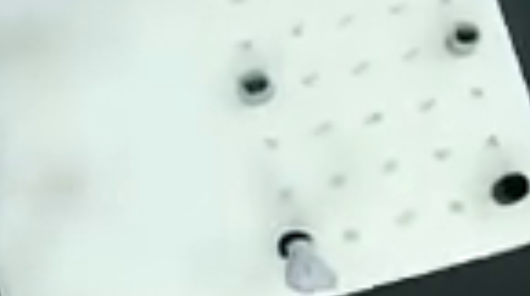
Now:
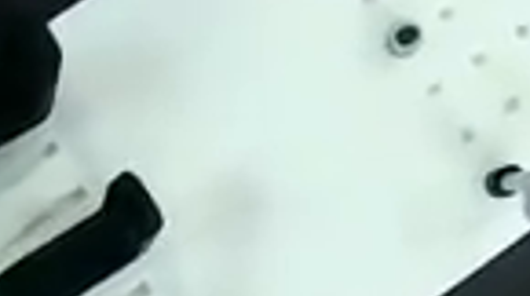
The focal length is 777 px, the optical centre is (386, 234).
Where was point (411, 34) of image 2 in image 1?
[260, 85]
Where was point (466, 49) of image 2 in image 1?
[314, 116]
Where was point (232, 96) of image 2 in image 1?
[95, 91]
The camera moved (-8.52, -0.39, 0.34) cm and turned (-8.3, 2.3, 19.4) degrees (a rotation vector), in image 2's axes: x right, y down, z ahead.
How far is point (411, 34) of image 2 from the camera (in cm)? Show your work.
Same point in image 1: (260, 85)
Lens distortion: too large to triangulate
Depth by eye ≈ 25.7 cm
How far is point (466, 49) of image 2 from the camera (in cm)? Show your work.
Same point in image 1: (314, 116)
Lens distortion: too large to triangulate
Depth by eye ≈ 26.7 cm
